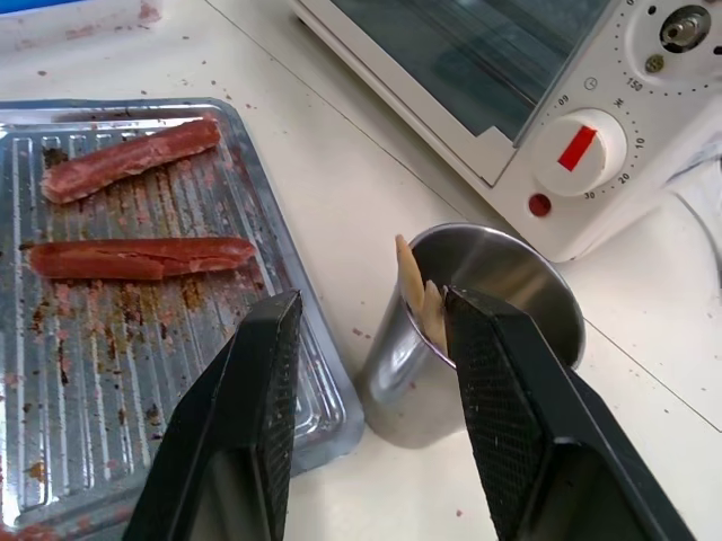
Comparing the surface at (208,415) and the cup at pixel (408,395), the smaller distance from the camera belongs to the surface at (208,415).
In terms of distance to the camera, between the surface at (563,231) and the wooden skewers at pixel (420,295) the larger belongs to the surface at (563,231).
Between the surface at (325,383) and the surface at (157,27), the object deeper in the scene is the surface at (157,27).
The wooden skewers at pixel (420,295) and the surface at (157,27) are 323 millimeters apart.
In this image, the depth of the surface at (134,319) is roughly 191 millimeters.
Between the cup at pixel (408,395) and the surface at (134,319), the distance is 122 millimeters.
